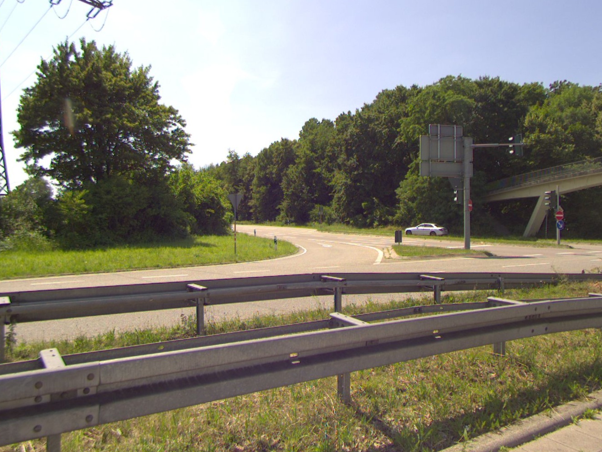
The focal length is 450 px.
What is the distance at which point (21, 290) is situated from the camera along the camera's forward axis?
31.7 ft

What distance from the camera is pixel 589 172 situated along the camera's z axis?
1673 inches

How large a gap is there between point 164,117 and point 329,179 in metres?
51.9

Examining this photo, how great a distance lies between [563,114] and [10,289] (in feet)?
203

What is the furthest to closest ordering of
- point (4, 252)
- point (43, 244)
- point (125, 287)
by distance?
point (43, 244) > point (4, 252) > point (125, 287)

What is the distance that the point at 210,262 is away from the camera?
1749 centimetres

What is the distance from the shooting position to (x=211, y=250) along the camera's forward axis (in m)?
20.9

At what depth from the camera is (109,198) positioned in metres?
21.9

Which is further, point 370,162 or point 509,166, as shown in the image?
point 370,162

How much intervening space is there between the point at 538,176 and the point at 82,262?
4497 centimetres

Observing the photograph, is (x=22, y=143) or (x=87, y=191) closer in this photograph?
(x=87, y=191)

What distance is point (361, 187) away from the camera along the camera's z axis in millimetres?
67865

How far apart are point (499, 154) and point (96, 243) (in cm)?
5400

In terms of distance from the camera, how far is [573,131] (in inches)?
2214

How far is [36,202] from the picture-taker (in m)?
21.3

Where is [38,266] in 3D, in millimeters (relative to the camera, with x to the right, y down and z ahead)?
(-8320, 1247, 13721)

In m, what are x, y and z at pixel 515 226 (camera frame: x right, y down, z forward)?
(23.91, 0.05, 52.37)

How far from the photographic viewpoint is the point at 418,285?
25.2 ft

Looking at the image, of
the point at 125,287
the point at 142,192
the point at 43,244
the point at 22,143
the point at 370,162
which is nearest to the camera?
the point at 125,287

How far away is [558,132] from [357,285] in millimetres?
57667

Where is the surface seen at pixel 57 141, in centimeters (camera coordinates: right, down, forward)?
(-1358, -453, 2402)

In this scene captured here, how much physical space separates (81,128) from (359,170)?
4706cm

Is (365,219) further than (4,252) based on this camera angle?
Yes
